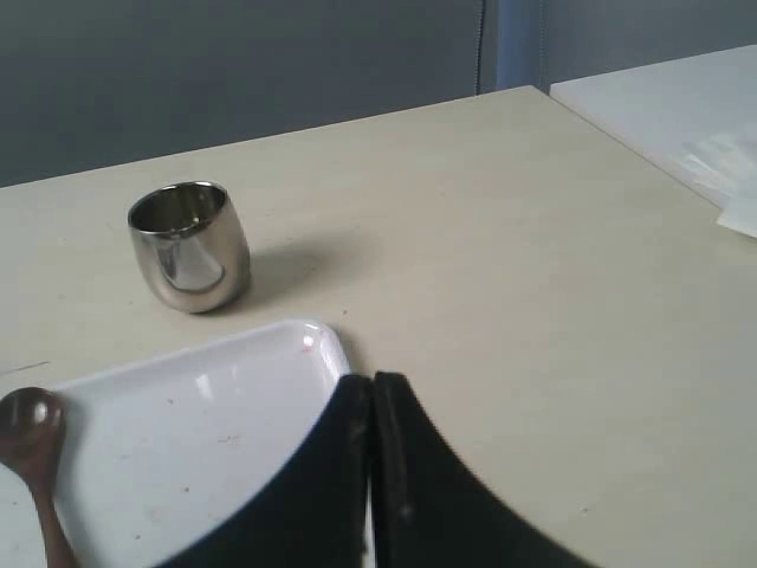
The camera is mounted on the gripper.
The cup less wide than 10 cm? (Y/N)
Y
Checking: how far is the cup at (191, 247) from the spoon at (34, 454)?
about 14.2 cm
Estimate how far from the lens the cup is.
about 37.2 cm
